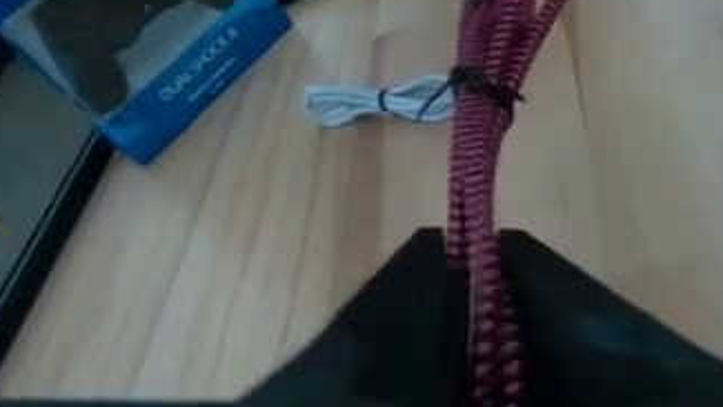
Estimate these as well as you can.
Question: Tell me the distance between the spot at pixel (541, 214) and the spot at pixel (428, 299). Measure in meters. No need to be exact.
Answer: About 0.26 meters apart.

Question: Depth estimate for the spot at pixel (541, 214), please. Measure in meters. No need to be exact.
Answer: The camera is 0.33 meters from the spot at pixel (541, 214).

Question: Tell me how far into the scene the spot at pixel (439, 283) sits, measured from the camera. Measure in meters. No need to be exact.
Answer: Estimated at 0.09 meters.

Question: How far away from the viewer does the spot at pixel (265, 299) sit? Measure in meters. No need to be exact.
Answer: Approximately 0.39 meters.

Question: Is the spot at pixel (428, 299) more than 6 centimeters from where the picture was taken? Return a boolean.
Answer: True

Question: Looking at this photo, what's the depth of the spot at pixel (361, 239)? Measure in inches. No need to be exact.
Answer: Maybe 15 inches.

